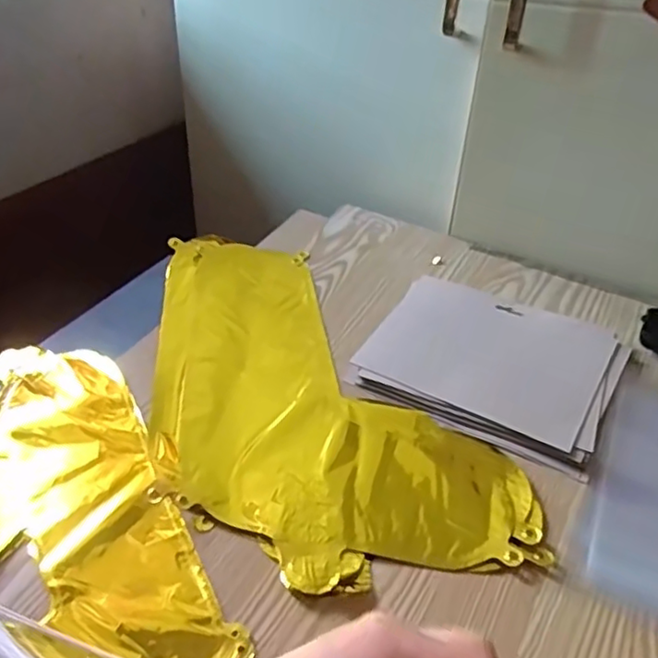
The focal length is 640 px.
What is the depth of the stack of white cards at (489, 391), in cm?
58.8
